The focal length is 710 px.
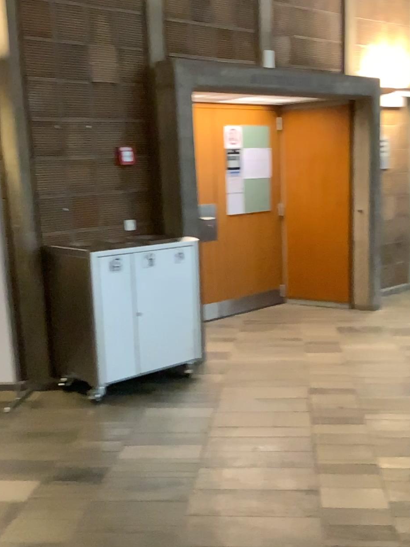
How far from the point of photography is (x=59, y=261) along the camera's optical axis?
4.76 metres

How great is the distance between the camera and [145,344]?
194 inches

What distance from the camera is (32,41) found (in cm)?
493

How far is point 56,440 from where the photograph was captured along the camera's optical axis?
4.00 m

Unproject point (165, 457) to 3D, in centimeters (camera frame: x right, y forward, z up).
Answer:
(-21, 372, -97)

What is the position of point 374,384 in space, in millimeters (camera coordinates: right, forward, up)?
(1157, 4775, -755)

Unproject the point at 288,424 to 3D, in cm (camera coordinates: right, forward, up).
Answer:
(49, 412, -88)

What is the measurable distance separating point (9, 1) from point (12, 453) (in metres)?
2.84

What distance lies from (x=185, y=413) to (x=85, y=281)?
1.08 m

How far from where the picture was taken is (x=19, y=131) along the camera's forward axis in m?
4.71

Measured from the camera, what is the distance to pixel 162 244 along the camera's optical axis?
500cm

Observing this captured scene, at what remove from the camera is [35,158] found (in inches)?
192

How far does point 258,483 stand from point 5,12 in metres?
3.32

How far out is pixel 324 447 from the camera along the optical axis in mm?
3752

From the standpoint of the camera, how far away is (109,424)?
4238mm
